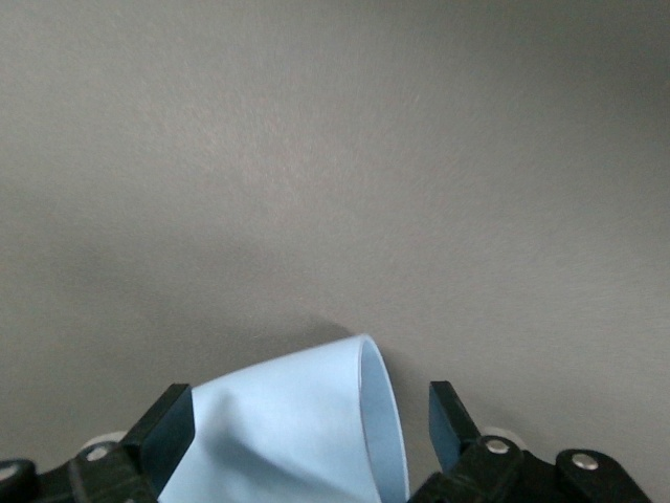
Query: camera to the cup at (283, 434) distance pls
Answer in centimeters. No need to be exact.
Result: 14 cm
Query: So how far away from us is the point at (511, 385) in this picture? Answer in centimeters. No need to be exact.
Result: 20 cm
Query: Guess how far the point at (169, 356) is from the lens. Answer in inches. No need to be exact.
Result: 9 in
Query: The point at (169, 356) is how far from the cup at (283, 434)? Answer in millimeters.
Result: 110 mm
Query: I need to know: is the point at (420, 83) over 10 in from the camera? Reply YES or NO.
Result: NO
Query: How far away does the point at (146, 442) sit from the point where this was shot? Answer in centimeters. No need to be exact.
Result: 12 cm
